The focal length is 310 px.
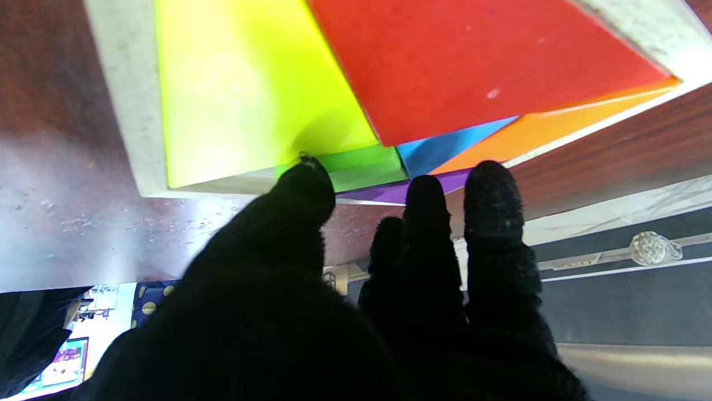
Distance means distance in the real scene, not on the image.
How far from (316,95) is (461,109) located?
1.77 inches

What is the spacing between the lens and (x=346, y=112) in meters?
0.093

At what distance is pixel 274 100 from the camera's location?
0.084 metres

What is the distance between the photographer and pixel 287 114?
91 mm

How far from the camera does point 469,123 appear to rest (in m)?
0.104

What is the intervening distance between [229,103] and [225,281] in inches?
1.90

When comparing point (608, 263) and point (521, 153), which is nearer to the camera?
point (521, 153)

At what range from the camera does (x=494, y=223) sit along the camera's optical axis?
0.342 ft

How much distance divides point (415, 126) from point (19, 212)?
0.190 m

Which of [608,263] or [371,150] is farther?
[608,263]

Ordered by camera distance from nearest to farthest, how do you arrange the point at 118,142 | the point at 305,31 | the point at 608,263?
the point at 305,31 < the point at 118,142 < the point at 608,263

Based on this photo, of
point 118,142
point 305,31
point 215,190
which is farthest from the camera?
point 215,190

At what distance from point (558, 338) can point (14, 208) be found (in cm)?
56.5

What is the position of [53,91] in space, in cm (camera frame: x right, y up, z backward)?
(-7.7, 2.8, -7.8)

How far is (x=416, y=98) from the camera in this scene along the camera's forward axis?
3.45 inches

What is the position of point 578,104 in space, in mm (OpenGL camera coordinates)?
(75, 33, -102)

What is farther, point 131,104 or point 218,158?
point 218,158

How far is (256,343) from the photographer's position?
0.176ft

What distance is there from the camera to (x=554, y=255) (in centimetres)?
43.7

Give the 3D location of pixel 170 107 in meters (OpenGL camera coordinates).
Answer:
(-0.049, 0.025, -0.081)

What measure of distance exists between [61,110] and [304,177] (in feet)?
0.227

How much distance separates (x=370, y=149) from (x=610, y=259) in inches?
16.81

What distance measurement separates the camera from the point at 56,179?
0.120m
